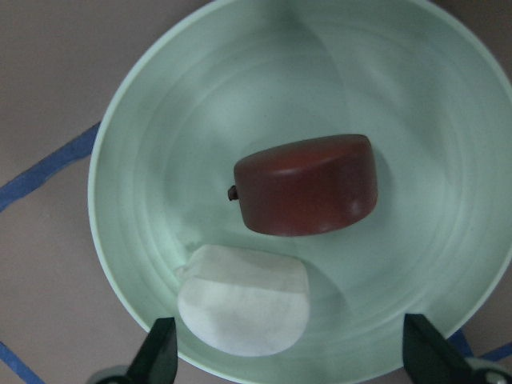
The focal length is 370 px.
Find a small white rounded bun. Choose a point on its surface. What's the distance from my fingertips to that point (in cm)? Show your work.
Where the fingertips would meet: at (286, 326), depth ≈ 16.0 cm
Small white rounded bun: at (244, 301), depth ≈ 16.9 cm
Forward = object depth - fingertip depth = 16.9 - 16.0 = 0.9 cm
Right of the fingertips ≈ -1.9 cm
Down from the fingertips ≈ -0.8 cm
Straight-line distance = √(forward² + right² + down²) = √(0.9² + (-1.9)² + (-0.8)²) = 2.2 cm
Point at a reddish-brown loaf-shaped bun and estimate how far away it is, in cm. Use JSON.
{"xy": [307, 184], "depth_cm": 14.5}
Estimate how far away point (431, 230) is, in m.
0.198
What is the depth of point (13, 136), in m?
0.178
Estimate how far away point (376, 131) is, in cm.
17.9
